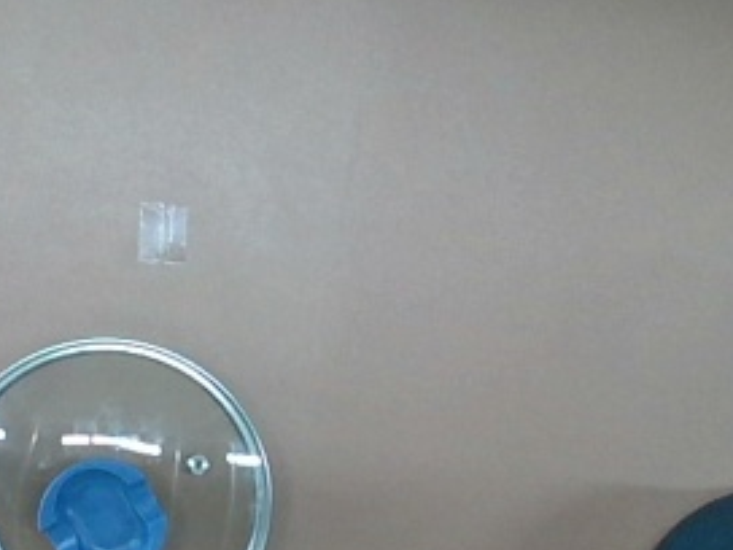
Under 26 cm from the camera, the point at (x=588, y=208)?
No

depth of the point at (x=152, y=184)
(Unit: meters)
0.529 m

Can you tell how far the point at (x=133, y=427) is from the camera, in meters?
0.525 m

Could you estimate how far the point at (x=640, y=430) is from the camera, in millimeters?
583 mm

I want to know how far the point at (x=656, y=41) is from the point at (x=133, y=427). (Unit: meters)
0.336 m

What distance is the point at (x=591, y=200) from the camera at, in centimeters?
57.7 cm

